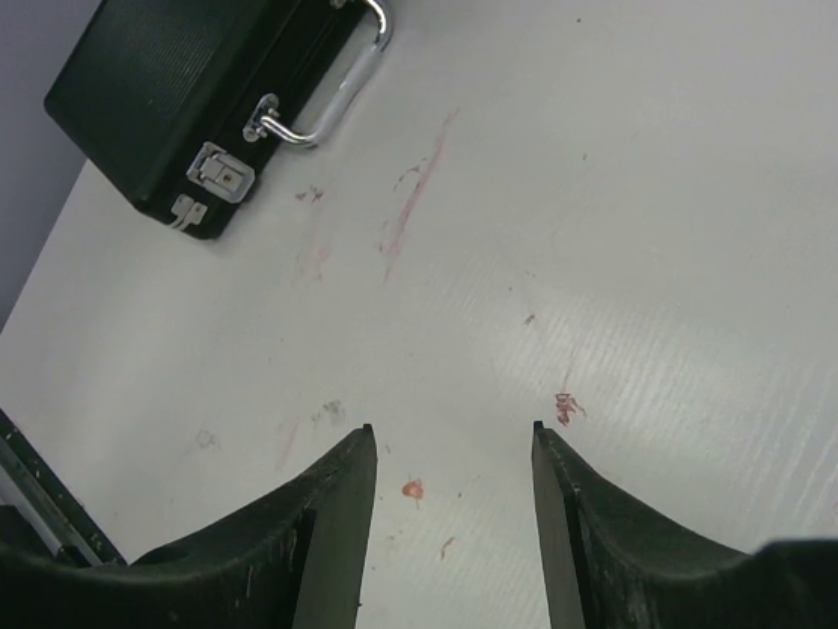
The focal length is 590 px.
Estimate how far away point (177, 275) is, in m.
0.45
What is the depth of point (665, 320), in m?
0.27
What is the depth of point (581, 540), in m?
0.08
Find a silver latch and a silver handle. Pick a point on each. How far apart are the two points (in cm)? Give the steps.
Silver latch: at (217, 169), depth ≈ 39.1 cm
Silver handle: at (264, 121), depth ≈ 38.8 cm
Gap in the image plane ≈ 4.5 cm
Depth gap = 39.1 − 38.8 = 0.3 cm
Total distance = √(gap in the image plane² + depth gap²) = √(4.5² + 0.3²) = 4.5 cm
